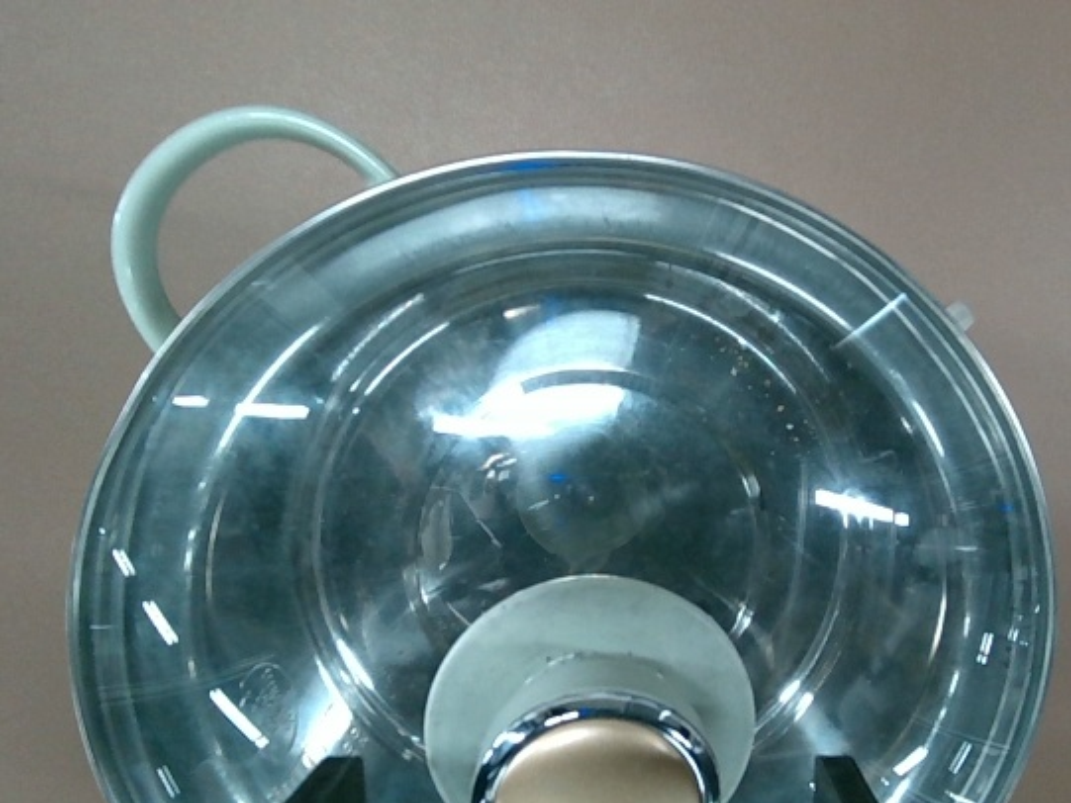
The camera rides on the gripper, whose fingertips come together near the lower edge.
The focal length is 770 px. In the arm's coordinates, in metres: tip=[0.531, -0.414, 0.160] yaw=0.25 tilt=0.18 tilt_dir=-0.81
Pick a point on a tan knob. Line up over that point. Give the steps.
Tan knob: pixel (596, 802)
Where the gripper would land: (591, 773)
Error right in the image: about 0.001 m
Error up in the image: about 0.014 m (measured parallel to the ground, though from here the point appears below the landing spot)
Image right, in the arm's axes = (cos(yaw), sin(yaw)) = (cos(0.25), sin(0.25)) = (0.969, 0.247)
Image up, in the arm's axes = (-sin(yaw), cos(yaw)) = (-0.247, 0.969)
Move = error right * image right + error up * image up = 0.001 * (0.969, 0.247) + 0.014 * (-0.247, 0.969) = (-0.002, 0.014) m
New position = tip + move = (0.531, -0.414) + (-0.002, 0.014) = (0.529, -0.400) m
Distance to move = sqrt((-0.002)^2 + 0.014^2) = 0.014 m
Lined up to begin with (within 0.02 m)? 0.014 < 0.02, so yes
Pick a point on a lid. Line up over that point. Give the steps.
Lid: pixel (517, 374)
Where the gripper would land: (591, 773)
Error right in the image: about -0.015 m
Error up in the image: about 0.077 m
Image right, in the arm's axes = (cos(yaw), sin(yaw)) = (cos(0.25), sin(0.25)) = (0.969, 0.247)
Image up, in the arm's axes = (-sin(yaw), cos(yaw)) = (-0.247, 0.969)
Move = error right * image right + error up * image up = -0.015 * (0.969, 0.247) + 0.077 * (-0.247, 0.969) = (-0.034, 0.071) m
New position = tip + move = (0.531, -0.414) + (-0.034, 0.071) = (0.497, -0.343) m
Distance to move = sqrt((-0.034)^2 + 0.071^2) = 0.079 m
Lined up to begin with (within 0.02 m)? 0.079 >= 0.02, so no
